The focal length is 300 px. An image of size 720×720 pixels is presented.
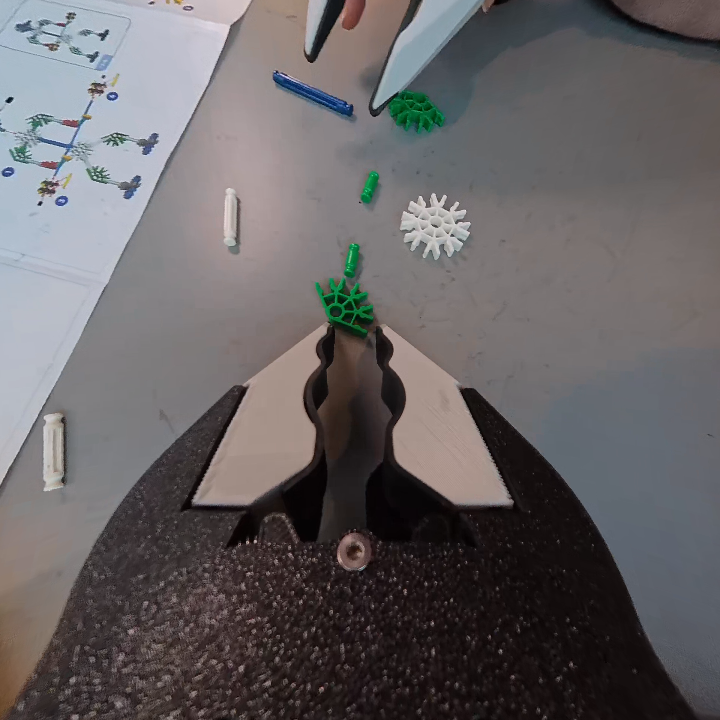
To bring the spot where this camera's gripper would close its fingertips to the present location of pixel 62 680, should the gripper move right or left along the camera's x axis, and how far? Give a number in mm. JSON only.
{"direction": "left", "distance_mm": 41}

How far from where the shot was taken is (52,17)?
0.653 feet

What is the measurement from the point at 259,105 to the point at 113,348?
16.9 cm

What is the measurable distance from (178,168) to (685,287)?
297 millimetres

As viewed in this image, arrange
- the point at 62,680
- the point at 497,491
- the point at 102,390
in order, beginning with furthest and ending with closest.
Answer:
1. the point at 102,390
2. the point at 497,491
3. the point at 62,680

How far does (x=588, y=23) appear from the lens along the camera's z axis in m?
0.213

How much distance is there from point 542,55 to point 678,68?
0.093 m

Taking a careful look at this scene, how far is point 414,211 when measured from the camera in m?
0.172

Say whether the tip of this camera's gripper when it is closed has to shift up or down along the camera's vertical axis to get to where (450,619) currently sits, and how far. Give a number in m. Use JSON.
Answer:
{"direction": "down", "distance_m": 0.053}

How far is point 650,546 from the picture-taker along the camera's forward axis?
0.138 m

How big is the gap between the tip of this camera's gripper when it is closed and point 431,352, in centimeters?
3.9

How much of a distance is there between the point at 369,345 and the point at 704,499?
6.88 inches

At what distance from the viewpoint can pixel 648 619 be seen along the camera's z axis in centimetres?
13.1

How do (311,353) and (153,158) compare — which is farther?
(153,158)

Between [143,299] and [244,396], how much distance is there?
11.1cm

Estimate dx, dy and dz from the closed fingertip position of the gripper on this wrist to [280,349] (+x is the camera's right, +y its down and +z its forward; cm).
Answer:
(-4.1, 0.9, 0.2)

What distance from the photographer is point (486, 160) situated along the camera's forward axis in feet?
0.606

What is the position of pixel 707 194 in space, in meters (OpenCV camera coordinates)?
(0.210, -0.100, 0.183)

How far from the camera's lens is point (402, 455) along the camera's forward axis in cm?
7.4

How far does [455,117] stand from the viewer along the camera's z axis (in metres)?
0.192

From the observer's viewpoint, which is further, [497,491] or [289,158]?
[289,158]

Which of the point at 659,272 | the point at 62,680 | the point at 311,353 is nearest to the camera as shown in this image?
the point at 62,680

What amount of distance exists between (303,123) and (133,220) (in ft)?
0.381

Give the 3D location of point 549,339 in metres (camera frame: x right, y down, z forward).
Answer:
(0.100, -0.011, 0.160)

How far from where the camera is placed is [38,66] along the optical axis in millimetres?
190

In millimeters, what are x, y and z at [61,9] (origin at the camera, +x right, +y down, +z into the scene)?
(-199, -233, 201)

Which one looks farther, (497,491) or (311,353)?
(311,353)
